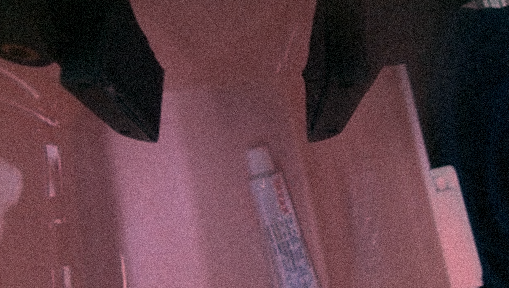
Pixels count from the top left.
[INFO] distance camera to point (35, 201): 22 centimetres.
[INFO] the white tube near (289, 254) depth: 22 centimetres.
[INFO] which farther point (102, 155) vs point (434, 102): Point (434, 102).
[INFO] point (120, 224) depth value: 22 centimetres.
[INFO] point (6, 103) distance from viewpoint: 22 centimetres.
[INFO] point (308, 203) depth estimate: 24 centimetres.
